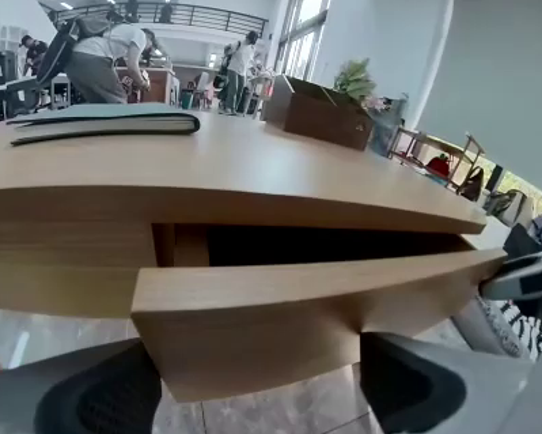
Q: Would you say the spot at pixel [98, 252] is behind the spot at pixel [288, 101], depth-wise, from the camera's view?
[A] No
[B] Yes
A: A
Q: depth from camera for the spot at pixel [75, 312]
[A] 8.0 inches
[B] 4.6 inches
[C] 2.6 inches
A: B
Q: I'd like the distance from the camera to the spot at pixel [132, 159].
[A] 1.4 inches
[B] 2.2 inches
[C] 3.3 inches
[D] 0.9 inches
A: C
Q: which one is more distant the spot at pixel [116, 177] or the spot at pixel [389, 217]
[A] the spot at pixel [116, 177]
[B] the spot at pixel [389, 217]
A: B
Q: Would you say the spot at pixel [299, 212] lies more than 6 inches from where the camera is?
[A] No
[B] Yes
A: A
